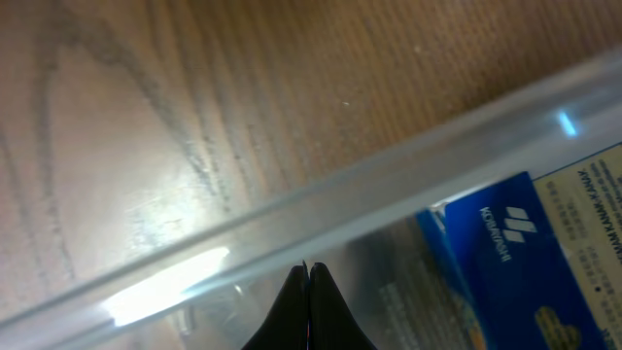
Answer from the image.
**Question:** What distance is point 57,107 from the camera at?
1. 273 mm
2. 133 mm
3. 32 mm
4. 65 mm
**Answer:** 2

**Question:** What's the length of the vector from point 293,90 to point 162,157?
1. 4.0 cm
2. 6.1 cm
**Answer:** 2

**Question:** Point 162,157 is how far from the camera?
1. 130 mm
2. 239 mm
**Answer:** 1

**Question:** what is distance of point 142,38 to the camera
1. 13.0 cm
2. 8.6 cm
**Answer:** 1

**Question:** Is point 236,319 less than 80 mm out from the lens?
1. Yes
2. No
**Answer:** 2

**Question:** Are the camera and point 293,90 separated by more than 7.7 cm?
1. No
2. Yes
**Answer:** 2

